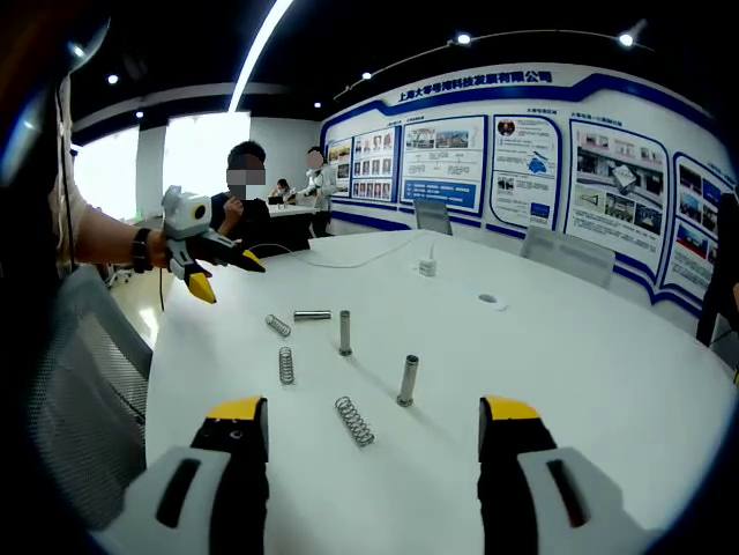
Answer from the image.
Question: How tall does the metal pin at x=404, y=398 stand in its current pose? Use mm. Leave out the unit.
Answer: 56

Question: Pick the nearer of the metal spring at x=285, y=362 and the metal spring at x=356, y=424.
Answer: metal spring at x=356, y=424

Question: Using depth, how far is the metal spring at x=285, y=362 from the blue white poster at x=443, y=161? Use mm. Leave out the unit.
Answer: 2641

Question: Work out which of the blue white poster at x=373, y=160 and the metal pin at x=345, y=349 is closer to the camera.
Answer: metal pin

